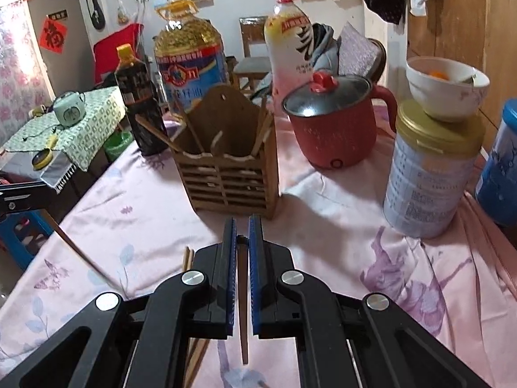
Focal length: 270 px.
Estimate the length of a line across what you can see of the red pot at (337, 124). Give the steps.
True size ≈ 17.1 cm
Edges: (310, 79), (370, 153)
Apparent size = √((370 − 310)² + (153 − 79)²) = 95 px
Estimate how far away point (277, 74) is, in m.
0.58
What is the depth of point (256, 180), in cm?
38.3
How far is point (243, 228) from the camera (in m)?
0.41
